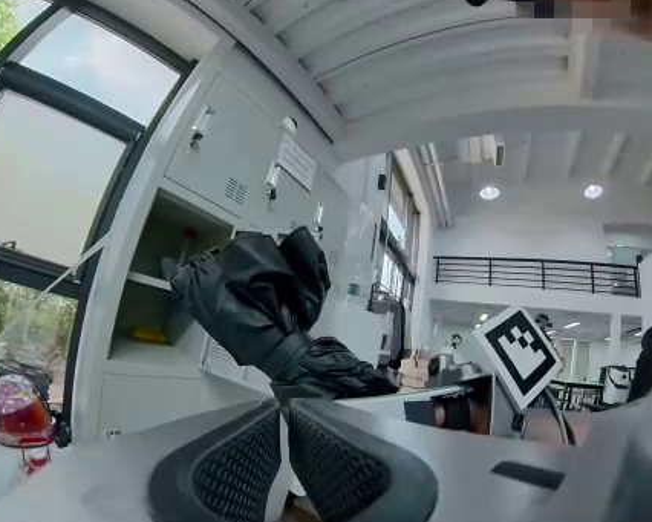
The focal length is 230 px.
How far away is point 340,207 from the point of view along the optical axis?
1156mm

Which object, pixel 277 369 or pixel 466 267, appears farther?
pixel 466 267

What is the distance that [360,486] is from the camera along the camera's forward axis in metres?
0.057

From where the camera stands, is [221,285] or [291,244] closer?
[221,285]

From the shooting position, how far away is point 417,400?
0.431 ft

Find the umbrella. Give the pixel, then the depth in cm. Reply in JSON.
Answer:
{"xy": [262, 302], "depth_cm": 15.8}

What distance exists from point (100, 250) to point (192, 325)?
0.623 meters

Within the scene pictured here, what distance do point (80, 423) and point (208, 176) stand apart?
0.710 metres

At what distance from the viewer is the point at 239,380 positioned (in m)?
0.484

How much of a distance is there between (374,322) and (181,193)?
116.3cm

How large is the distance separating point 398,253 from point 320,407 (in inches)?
180.24

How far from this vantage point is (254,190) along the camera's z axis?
0.701 metres

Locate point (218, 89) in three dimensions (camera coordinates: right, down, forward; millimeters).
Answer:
(-298, -534, 576)

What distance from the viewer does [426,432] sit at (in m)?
0.067

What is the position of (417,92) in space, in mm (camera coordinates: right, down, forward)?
(730, -1273, 1582)

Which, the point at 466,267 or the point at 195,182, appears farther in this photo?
the point at 466,267

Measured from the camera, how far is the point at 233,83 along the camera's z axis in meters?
0.622

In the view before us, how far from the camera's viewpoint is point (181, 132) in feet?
1.603
